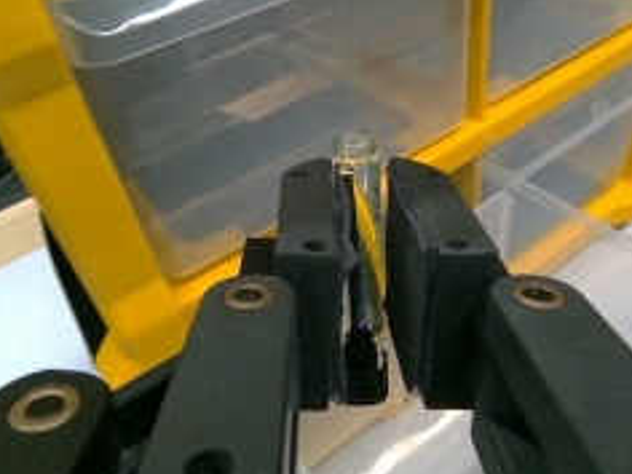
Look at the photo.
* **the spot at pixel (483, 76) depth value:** 0.19 meters
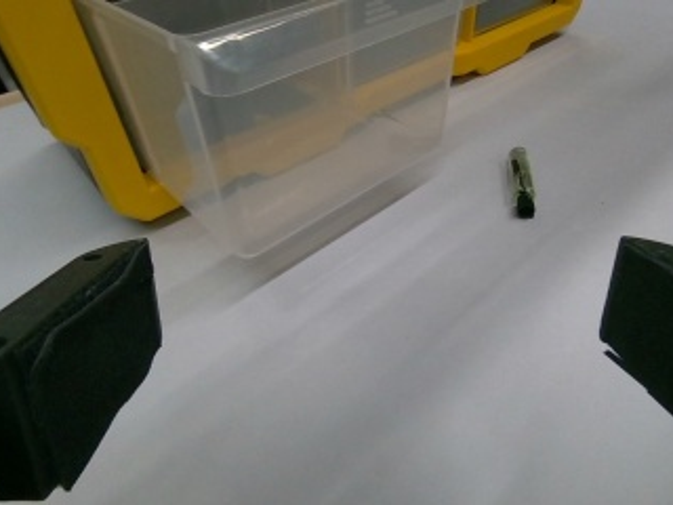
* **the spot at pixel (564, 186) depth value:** 0.23 meters
